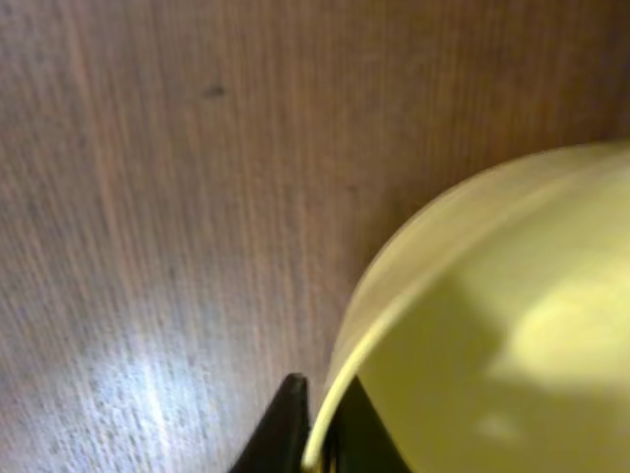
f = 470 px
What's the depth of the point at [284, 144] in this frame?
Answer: 3.8 inches
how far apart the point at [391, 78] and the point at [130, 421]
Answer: 4.5 inches
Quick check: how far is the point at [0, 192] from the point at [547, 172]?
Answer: 4.7 inches
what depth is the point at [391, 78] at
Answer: 3.6 inches
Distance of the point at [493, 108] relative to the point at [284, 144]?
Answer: 1.7 inches
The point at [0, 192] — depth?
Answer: 4.2 inches
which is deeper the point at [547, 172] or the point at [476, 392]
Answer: the point at [476, 392]
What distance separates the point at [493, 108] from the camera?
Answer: 3.6 inches
